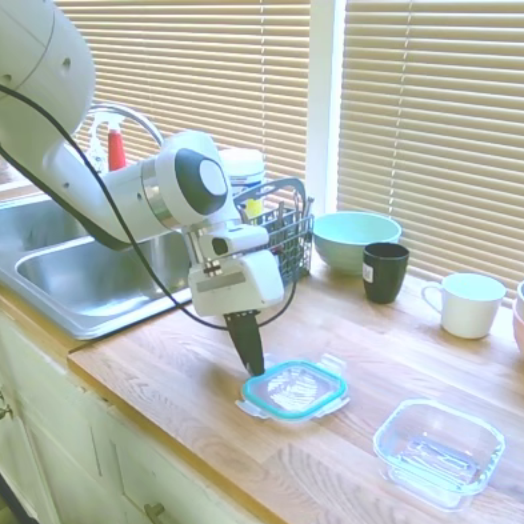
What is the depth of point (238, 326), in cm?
76.3
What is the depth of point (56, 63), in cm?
41.6
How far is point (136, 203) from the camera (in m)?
0.629
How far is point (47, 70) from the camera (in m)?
0.413
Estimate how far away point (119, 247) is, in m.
0.684
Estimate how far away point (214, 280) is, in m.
0.766
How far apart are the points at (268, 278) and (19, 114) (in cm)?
34.2
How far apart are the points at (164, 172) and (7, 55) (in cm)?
23.4
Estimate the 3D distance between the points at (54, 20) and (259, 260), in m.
0.347
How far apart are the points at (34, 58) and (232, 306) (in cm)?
40.4
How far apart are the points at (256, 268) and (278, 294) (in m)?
0.044
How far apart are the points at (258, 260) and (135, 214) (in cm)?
16.2
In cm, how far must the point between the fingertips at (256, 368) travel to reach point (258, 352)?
2.8
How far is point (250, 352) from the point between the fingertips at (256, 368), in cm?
3.4
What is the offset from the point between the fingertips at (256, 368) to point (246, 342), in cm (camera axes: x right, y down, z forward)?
-1.5, -4.1, -2.3
